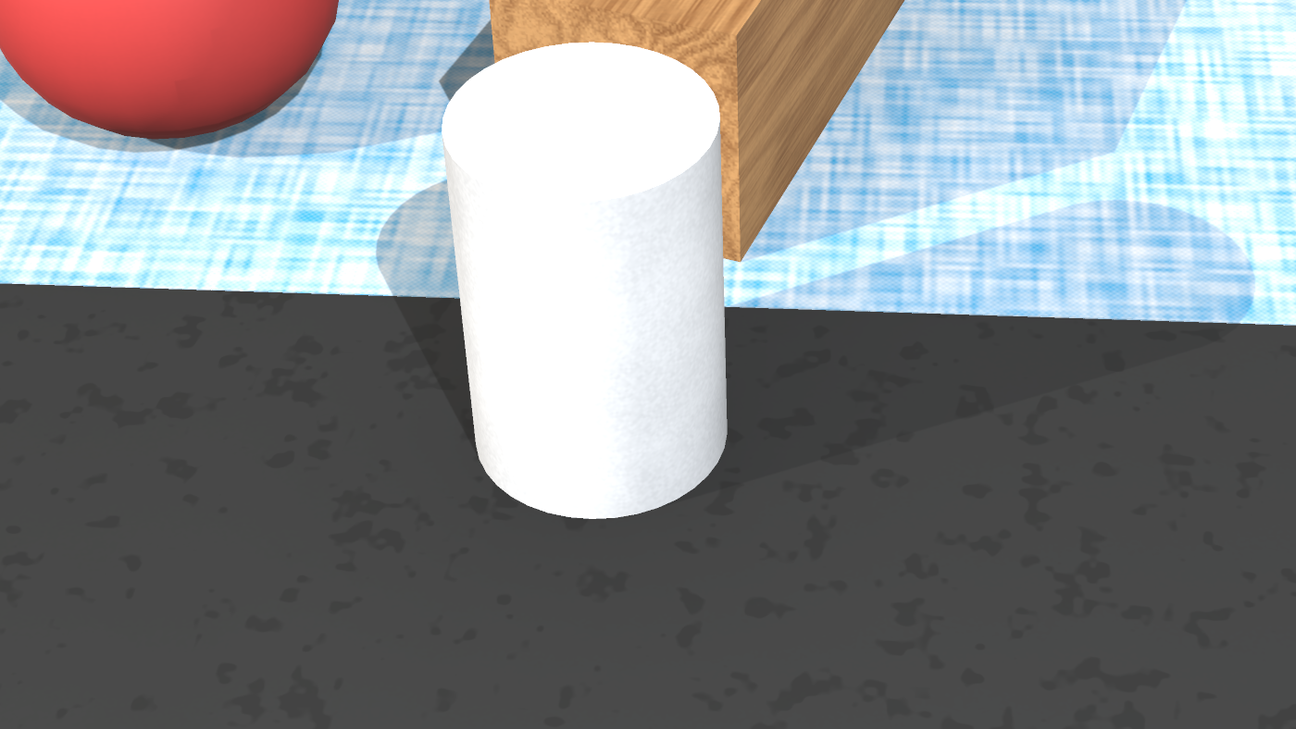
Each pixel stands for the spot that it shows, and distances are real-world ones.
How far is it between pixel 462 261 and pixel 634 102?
3.3 centimetres

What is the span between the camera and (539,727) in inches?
13.51

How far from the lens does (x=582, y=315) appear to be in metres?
0.348

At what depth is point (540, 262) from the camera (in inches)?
13.53

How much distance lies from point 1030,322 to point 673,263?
0.081 m

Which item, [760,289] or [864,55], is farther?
[864,55]

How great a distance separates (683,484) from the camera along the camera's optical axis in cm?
37.5

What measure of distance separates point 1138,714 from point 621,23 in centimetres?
13.5

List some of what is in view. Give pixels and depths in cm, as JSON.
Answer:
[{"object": "cylinder", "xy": [591, 275], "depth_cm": 34.4}]

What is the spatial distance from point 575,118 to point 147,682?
98 millimetres

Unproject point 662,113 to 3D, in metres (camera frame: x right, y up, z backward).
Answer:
(0.002, 0.035, -0.351)

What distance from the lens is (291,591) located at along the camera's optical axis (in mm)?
364

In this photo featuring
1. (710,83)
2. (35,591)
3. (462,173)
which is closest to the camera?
(462,173)

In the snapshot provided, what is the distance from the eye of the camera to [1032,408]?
389 mm

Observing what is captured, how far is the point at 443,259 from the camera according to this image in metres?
0.422

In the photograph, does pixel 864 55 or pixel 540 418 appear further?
pixel 864 55

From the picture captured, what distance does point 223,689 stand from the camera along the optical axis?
0.350m

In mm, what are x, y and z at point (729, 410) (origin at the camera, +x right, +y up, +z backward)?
(13, -7, -391)
